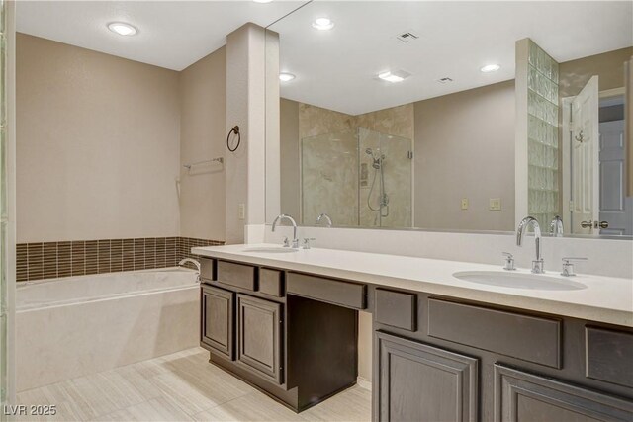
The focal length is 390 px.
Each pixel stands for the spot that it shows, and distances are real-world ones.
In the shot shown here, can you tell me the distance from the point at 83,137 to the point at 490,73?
10.5ft

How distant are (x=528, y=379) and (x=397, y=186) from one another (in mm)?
1273

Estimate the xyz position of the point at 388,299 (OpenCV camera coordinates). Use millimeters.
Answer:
(276, 343, 1516)

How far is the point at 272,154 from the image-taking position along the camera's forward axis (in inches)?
119

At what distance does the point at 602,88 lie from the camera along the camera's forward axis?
5.09 ft

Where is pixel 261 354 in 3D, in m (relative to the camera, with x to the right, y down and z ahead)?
(-0.30, 0.79, 2.16)

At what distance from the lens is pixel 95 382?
252cm

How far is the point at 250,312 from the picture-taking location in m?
2.23

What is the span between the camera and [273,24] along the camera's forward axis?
292cm

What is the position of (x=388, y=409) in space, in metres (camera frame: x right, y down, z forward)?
(0.28, 0.77, 1.53)

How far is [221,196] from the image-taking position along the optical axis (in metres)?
3.41

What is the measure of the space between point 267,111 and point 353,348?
71.9 inches

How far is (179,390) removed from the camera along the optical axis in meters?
2.41

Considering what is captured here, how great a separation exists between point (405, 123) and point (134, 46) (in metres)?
2.47

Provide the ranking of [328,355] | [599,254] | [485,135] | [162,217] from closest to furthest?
[599,254] < [485,135] < [328,355] < [162,217]

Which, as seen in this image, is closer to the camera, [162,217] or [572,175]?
[572,175]

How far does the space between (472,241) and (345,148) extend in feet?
3.51

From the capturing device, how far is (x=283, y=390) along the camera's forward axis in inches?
88.6

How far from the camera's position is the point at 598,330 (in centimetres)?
104

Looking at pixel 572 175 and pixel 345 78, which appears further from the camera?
pixel 345 78

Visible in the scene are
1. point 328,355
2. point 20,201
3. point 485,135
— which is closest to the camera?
point 485,135

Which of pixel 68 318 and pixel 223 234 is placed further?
pixel 223 234

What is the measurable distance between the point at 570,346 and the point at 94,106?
3.76 m
